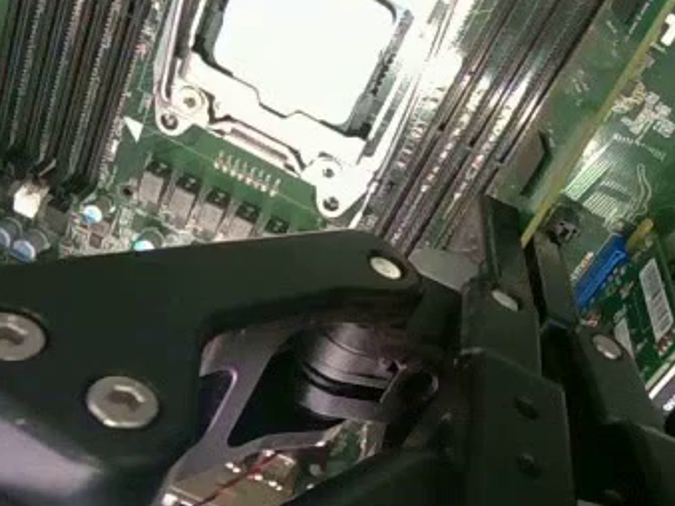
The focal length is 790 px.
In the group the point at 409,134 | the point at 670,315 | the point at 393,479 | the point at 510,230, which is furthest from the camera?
the point at 409,134

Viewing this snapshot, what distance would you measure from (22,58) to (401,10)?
11.8 centimetres

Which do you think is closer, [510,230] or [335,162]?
[510,230]

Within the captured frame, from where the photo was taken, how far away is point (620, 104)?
8.76 inches

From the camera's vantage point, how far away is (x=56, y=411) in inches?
2.75

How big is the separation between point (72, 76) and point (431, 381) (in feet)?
0.600

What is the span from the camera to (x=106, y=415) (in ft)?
0.234

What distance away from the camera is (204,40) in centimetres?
23.9

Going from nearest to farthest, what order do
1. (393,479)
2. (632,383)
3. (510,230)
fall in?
(393,479)
(632,383)
(510,230)

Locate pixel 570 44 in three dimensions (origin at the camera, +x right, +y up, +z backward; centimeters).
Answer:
(6.5, 5.8, -21.6)

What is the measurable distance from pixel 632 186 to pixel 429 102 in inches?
2.65

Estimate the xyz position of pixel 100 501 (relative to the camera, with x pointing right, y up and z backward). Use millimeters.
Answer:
(-20, -21, -69)

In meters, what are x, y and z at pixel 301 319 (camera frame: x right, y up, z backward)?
(-0.004, -0.008, -0.100)

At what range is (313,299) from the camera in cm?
10.1

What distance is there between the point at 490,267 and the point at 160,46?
0.492 feet

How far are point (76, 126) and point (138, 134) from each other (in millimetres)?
19

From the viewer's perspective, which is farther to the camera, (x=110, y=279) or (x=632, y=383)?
(x=632, y=383)

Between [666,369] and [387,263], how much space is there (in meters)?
0.099

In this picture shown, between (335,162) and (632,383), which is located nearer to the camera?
(632,383)

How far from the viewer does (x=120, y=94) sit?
0.837 feet

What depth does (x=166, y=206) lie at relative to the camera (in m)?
0.273

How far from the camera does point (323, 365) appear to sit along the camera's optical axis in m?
0.111

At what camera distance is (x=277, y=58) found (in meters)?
0.233
